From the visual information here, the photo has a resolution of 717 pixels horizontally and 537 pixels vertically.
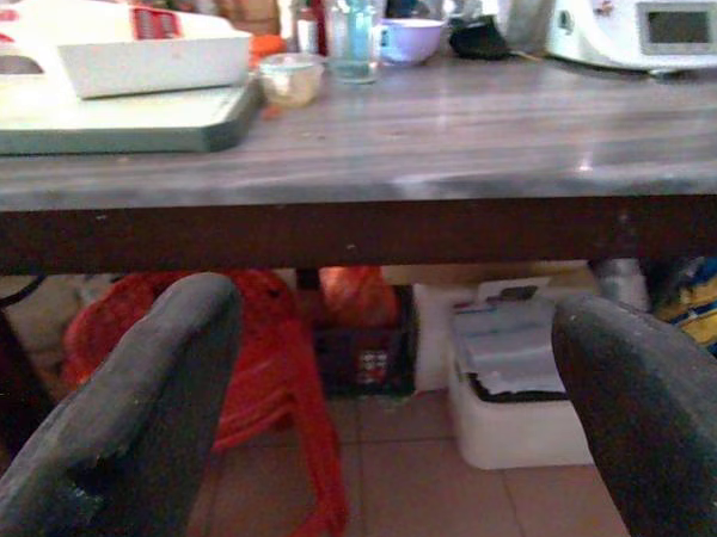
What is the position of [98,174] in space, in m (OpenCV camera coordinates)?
(-0.194, -0.070, 0.366)

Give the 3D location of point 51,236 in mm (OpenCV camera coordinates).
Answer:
(-234, -24, 373)

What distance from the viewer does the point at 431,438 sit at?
3.199ft

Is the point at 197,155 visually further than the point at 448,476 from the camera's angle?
No

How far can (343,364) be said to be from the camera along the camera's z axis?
40.88 inches

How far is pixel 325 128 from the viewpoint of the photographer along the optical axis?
46.6 cm

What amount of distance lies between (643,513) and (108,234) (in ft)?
1.268

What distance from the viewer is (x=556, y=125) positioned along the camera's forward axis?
47.6 cm

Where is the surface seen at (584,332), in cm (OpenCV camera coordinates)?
(4.2, 1.2, 8.9)

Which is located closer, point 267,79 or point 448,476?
point 267,79

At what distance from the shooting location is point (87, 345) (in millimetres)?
583

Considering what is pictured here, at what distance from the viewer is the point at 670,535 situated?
0.211ft

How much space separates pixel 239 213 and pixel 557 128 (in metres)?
0.315

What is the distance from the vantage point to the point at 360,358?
3.387 feet

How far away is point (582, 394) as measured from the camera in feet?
0.293

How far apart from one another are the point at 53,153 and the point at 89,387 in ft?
1.358

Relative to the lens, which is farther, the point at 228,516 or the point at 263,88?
the point at 228,516

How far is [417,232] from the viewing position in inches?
15.18

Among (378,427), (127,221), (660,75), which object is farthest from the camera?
(378,427)

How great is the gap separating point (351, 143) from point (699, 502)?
15.41 inches

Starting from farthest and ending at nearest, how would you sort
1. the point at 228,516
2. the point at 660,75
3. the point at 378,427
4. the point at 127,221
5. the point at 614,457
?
the point at 378,427
the point at 228,516
the point at 660,75
the point at 127,221
the point at 614,457

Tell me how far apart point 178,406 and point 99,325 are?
621mm

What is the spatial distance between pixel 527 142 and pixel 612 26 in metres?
0.419
